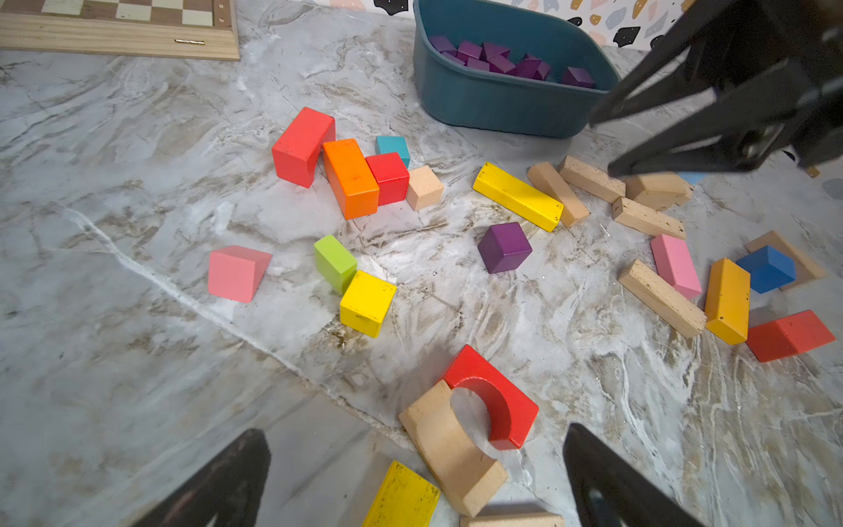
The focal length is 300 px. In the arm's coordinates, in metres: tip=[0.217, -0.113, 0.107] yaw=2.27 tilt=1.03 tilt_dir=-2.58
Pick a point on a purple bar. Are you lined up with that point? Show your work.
Purple bar: pixel (470, 50)
Going straight down, the gripper lands at: (379, 452)
Gap right in the picture ≈ 0.084 m
Gap up in the picture ≈ 0.419 m
Picture right, in the arm's axes = (cos(yaw), sin(yaw)) = (cos(2.27), sin(2.27)) = (-0.644, 0.765)
Picture up, in the arm's axes = (-sin(yaw), cos(yaw)) = (-0.765, -0.644)
Move = gap right × picture right + gap up × picture up = 0.084 × (-0.644, 0.765) + 0.419 × (-0.765, -0.644) = (-0.375, -0.206) m
New position = tip + move = (0.217, -0.113) + (-0.375, -0.206) = (-0.158, -0.319) m
Distance to move = √((-0.375)² + (-0.206)²) = 0.428 m
Lined up (within 0.02 m)? 0.428 ≥ 0.02, so no
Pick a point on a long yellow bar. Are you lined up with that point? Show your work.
Long yellow bar: pixel (505, 189)
Going straight down, the gripper lands at: (379, 452)
Gap right in the picture ≈ 0.108 m
Gap up in the picture ≈ 0.211 m
Picture right, in the arm's axes = (cos(yaw), sin(yaw)) = (cos(2.27), sin(2.27)) = (-0.644, 0.765)
Picture up, in the arm's axes = (-sin(yaw), cos(yaw)) = (-0.765, -0.644)
Move = gap right × picture right + gap up × picture up = 0.108 × (-0.644, 0.765) + 0.211 × (-0.765, -0.644) = (-0.231, -0.053) m
New position = tip + move = (0.217, -0.113) + (-0.231, -0.053) = (-0.014, -0.166) m
Distance to move = √((-0.231)² + (-0.053)²) = 0.237 m
Lined up (within 0.02 m)? 0.237 ≥ 0.02, so no
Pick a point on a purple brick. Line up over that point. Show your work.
Purple brick: pixel (505, 247)
Going straight down, the gripper lands at: (379, 452)
Gap right in the picture ≈ 0.087 m
Gap up in the picture ≈ 0.132 m
Picture right, in the arm's axes = (cos(yaw), sin(yaw)) = (cos(2.27), sin(2.27)) = (-0.644, 0.765)
Picture up, in the arm's axes = (-sin(yaw), cos(yaw)) = (-0.765, -0.644)
Move = gap right × picture right + gap up × picture up = 0.087 × (-0.644, 0.765) + 0.132 × (-0.765, -0.644) = (-0.157, -0.018) m
New position = tip + move = (0.217, -0.113) + (-0.157, -0.018) = (0.060, -0.131) m
Distance to move = √((-0.157)² + (-0.018)²) = 0.158 m
Lined up to begin with (within 0.02 m)? 0.158 ≥ 0.02, so no
